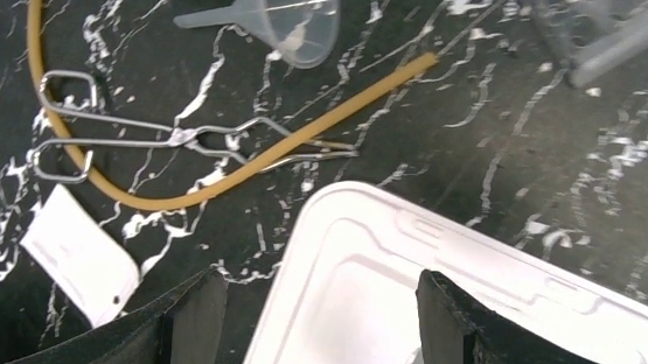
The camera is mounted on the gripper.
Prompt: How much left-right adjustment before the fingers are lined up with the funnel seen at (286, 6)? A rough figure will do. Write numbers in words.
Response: left by two centimetres

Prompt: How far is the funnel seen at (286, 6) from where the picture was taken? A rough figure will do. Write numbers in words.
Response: thirty centimetres

